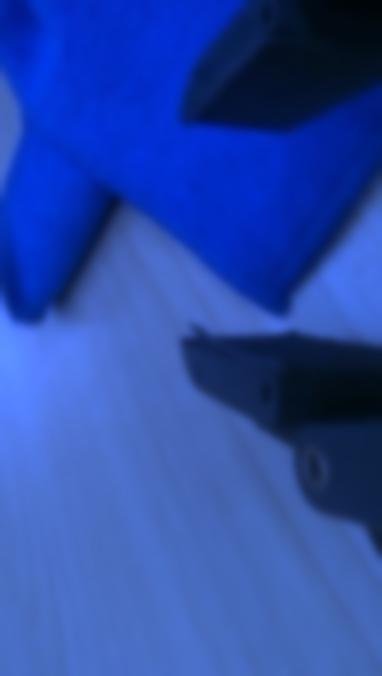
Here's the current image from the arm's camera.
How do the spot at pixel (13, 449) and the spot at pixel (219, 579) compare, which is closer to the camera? The spot at pixel (219, 579).
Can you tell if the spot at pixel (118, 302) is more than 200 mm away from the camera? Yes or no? No.
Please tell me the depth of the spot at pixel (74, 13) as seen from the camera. ~141 mm.
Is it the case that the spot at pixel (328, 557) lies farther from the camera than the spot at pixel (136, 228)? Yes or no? No.
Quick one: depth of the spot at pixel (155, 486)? ~152 mm.
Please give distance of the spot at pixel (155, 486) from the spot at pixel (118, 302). ~54 mm.
